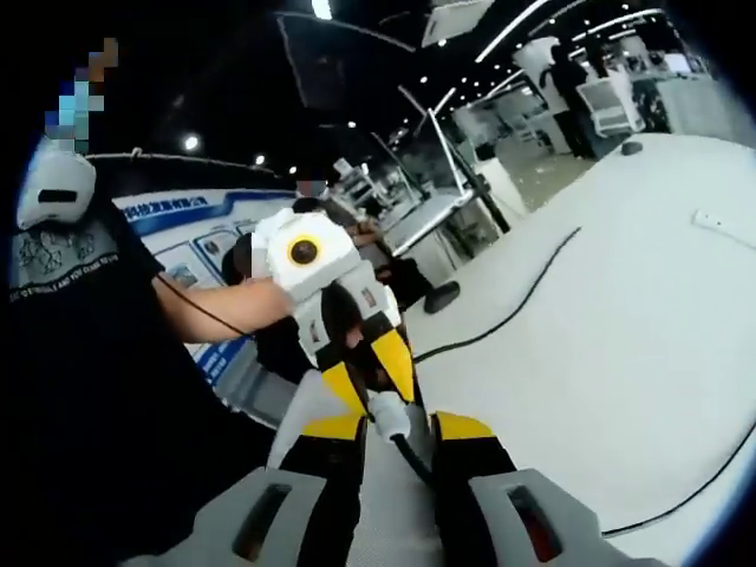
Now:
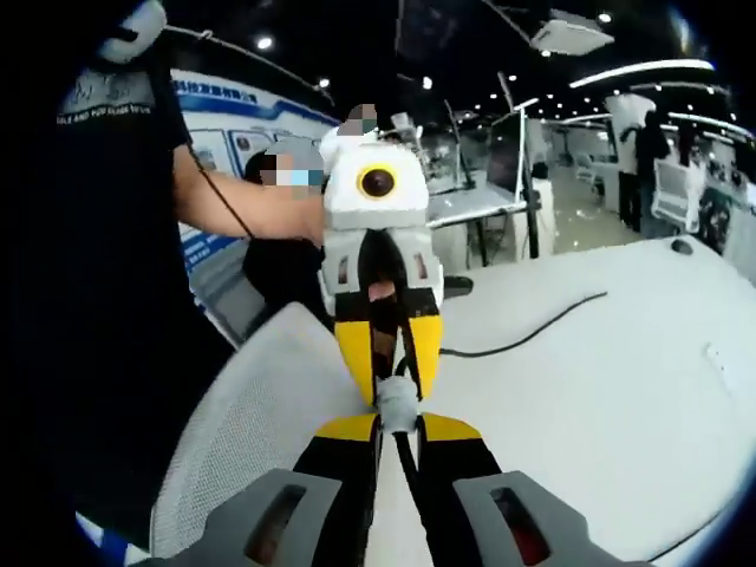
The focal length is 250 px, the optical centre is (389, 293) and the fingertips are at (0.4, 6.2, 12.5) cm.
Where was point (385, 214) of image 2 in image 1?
[323, 272]
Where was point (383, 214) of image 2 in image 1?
[321, 273]
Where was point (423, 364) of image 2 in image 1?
[394, 374]
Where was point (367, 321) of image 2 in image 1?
[342, 361]
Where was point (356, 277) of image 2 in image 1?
[324, 332]
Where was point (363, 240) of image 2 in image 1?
[321, 299]
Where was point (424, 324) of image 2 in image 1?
[384, 341]
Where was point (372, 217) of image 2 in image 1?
[316, 279]
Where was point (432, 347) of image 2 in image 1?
[398, 357]
